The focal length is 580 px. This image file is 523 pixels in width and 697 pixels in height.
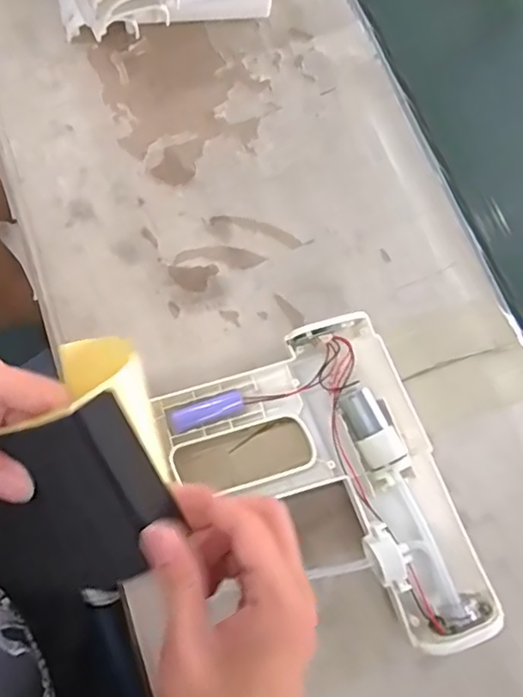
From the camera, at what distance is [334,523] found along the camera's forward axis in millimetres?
429

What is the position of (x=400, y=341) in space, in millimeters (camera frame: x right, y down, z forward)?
(104, -8, 460)

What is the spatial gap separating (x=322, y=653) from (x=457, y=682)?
3.57 inches

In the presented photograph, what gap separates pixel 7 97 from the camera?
0.449 meters

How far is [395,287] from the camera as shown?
46.9cm

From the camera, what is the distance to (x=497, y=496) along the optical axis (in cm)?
45.1

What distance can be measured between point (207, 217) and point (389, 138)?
0.173 meters

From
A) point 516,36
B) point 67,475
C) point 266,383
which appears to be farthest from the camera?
point 516,36

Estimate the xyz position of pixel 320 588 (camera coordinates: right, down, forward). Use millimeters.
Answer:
(38, 162, 430)

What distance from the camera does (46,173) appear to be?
0.441m

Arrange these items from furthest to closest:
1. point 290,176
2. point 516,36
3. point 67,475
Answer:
point 516,36 → point 67,475 → point 290,176

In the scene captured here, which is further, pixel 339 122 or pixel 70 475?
pixel 70 475

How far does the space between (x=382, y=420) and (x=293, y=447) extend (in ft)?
0.228

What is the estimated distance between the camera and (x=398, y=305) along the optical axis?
466 mm

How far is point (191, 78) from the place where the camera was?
0.477 meters

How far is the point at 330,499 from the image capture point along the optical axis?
437mm

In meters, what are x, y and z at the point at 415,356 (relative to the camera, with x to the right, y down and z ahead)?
(0.115, 0.003, 0.461)

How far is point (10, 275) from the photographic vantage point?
1.858 feet

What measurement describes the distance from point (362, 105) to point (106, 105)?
0.721 feet

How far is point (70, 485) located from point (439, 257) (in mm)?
380

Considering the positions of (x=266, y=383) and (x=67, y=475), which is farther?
(x=67, y=475)

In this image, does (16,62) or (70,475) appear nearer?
(16,62)

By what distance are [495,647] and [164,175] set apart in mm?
410
